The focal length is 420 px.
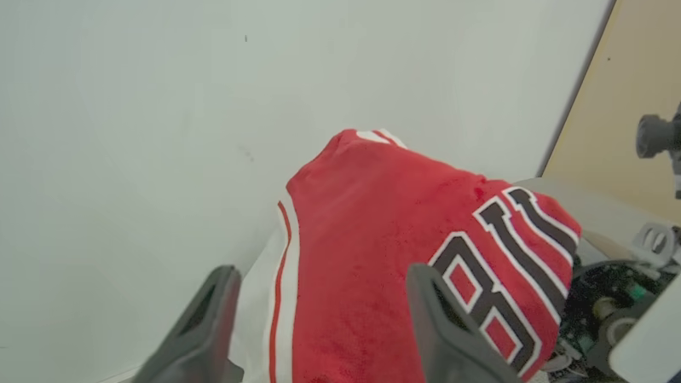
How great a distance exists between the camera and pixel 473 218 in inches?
6.92

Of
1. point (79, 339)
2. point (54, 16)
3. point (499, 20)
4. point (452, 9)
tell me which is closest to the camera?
point (54, 16)

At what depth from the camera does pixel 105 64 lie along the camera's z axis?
473 millimetres

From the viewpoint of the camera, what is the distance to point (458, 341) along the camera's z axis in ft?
0.255

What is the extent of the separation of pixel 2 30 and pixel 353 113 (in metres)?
0.547

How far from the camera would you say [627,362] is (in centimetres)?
14.1

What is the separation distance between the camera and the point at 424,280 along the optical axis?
97mm

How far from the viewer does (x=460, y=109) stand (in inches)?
43.18

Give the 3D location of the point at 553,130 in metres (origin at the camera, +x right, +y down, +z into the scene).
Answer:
(0.829, -0.232, 1.705)

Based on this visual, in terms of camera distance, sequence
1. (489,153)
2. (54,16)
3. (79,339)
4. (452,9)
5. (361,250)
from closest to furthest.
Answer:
1. (361,250)
2. (54,16)
3. (79,339)
4. (452,9)
5. (489,153)

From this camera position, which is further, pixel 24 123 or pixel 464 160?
pixel 464 160

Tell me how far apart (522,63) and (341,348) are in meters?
1.274

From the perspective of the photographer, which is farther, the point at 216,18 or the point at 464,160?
the point at 464,160

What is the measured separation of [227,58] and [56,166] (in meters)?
0.262

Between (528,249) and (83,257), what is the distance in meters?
0.546

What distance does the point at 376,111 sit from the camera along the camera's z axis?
85.6cm

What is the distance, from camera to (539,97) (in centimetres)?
146.5

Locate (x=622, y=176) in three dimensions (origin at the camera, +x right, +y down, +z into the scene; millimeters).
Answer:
(961, -50, 1474)

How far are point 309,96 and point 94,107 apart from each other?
1.122 feet

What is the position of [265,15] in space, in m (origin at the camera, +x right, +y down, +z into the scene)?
(-0.106, -0.245, 0.608)

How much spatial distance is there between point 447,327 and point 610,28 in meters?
1.724

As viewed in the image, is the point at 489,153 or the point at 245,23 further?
the point at 489,153

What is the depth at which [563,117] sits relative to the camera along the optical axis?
5.582ft
